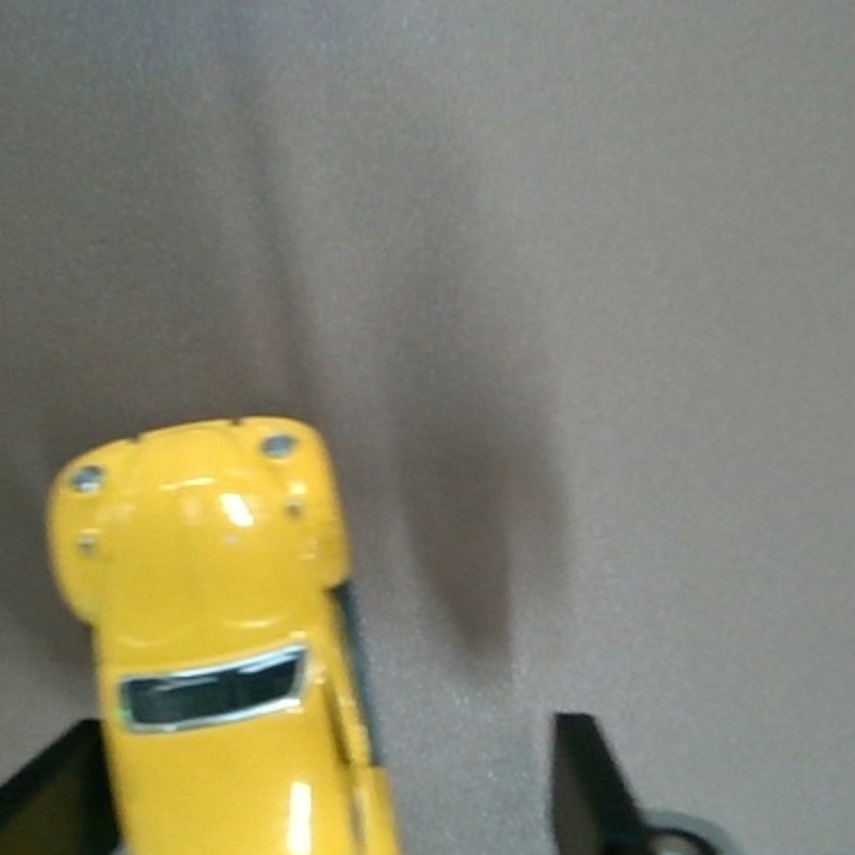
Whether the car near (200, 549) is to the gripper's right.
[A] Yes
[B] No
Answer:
B
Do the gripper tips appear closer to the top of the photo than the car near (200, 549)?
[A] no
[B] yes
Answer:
A
